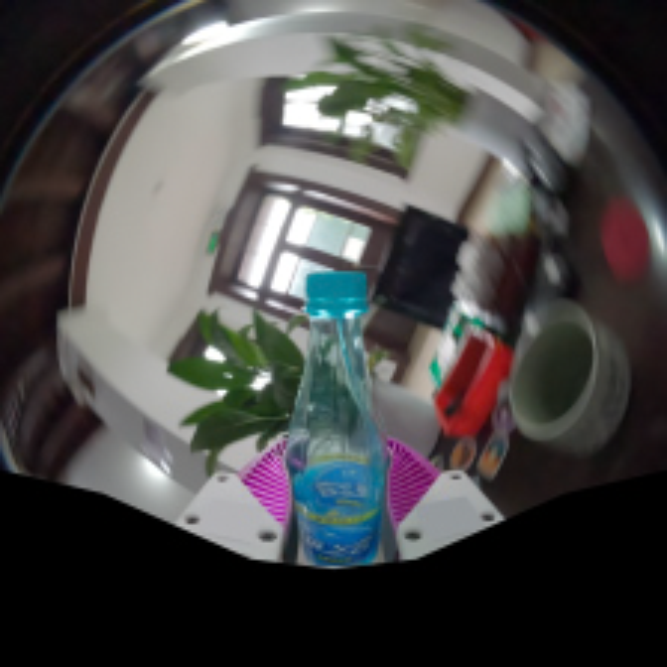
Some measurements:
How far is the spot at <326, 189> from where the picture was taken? It's about 3680 millimeters away.
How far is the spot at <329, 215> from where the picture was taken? It's about 3916 millimeters away.
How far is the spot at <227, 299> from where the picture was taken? It's about 4165 millimeters away.
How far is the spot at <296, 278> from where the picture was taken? It's about 4252 millimeters away.
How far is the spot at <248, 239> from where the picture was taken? It's about 4159 millimeters away.
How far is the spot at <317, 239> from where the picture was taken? It's about 4074 millimeters away.
